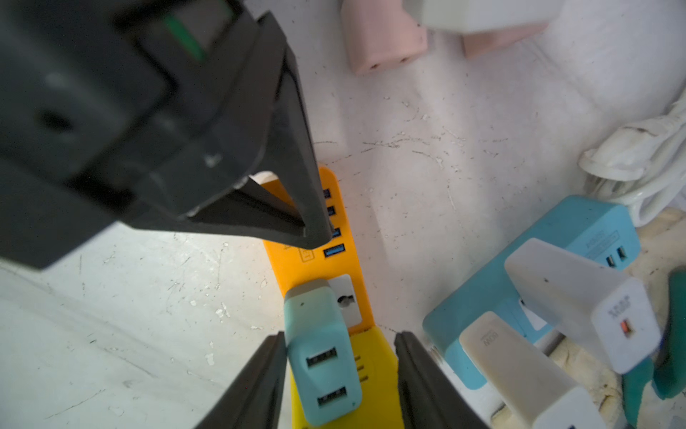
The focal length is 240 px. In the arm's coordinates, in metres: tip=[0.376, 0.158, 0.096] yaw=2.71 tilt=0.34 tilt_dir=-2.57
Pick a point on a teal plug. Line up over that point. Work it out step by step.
Teal plug: at (319, 353)
Spot straight below the gripper: (338, 339)
Offset right in the image ≈ -0.008 m
Offset up in the image ≈ -0.005 m
Image right, in the arm's axes = (cos(yaw), sin(yaw)) = (cos(2.71), sin(2.71)) = (-0.908, 0.418)
Image up, in the arm's axes = (-sin(yaw), cos(yaw)) = (-0.418, -0.908)
Move = offset right × image right + offset up × image up = -0.008 × (-0.908, 0.418) + (-0.005) × (-0.418, -0.908) = (0.009, 0.001) m
Goal = tip + move = (0.376, 0.158) + (0.009, 0.001) = (0.385, 0.159) m
Length of the move = √(0.009² + 0.001²) = 0.009 m
Lined up before the move (within 0.02 m)? 0.009 < 0.02, so yes
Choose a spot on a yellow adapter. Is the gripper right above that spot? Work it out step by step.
Yellow adapter: at (374, 356)
Spot straight below the gripper: (338, 339)
Offset right in the image ≈ 0.024 m
Offset up in the image ≈ -0.029 m
Image right, in the arm's axes = (cos(yaw), sin(yaw)) = (cos(2.71), sin(2.71)) = (-0.908, 0.418)
Image up, in the arm's axes = (-sin(yaw), cos(yaw)) = (-0.418, -0.908)
Move = offset right × image right + offset up × image up = 0.024 × (-0.908, 0.418) + (-0.029) × (-0.418, -0.908) = (-0.010, 0.036) m
Goal = tip + move = (0.376, 0.158) + (-0.010, 0.036) = (0.366, 0.194) m
Length of the move = √((-0.010)² + 0.036²) = 0.037 m
Lined up (within 0.02 m)? 0.037 ≥ 0.02, so no
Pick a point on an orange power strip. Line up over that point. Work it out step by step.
Orange power strip: at (285, 266)
Spot straight below the gripper: (338, 339)
Offset right in the image ≈ -0.023 m
Offset up in the image ≈ 0.014 m
Image right, in the arm's axes = (cos(yaw), sin(yaw)) = (cos(2.71), sin(2.71)) = (-0.908, 0.418)
Image up, in the arm's axes = (-sin(yaw), cos(yaw)) = (-0.418, -0.908)
Move = offset right × image right + offset up × image up = -0.023 × (-0.908, 0.418) + 0.014 × (-0.418, -0.908) = (0.015, -0.022) m
Goal = tip + move = (0.376, 0.158) + (0.015, -0.022) = (0.391, 0.136) m
Length of the move = √(0.015² + (-0.022)²) = 0.027 m
Lined up before the move (within 0.02 m)? 0.027 ≥ 0.02, so no
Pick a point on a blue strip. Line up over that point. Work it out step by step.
Blue strip: at (576, 238)
Spot straight below the gripper: (338, 339)
Offset right in the image ≈ 0.173 m
Offset up in the image ≈ 0.021 m
Image right, in the arm's axes = (cos(yaw), sin(yaw)) = (cos(2.71), sin(2.71)) = (-0.908, 0.418)
Image up, in the arm's axes = (-sin(yaw), cos(yaw)) = (-0.418, -0.908)
Move = offset right × image right + offset up × image up = 0.173 × (-0.908, 0.418) + 0.021 × (-0.418, -0.908) = (-0.166, 0.053) m
Goal = tip + move = (0.376, 0.158) + (-0.166, 0.053) = (0.210, 0.211) m
Length of the move = √((-0.166)² + 0.053²) = 0.174 m
Lined up before the move (within 0.02 m)? 0.174 ≥ 0.02, so no
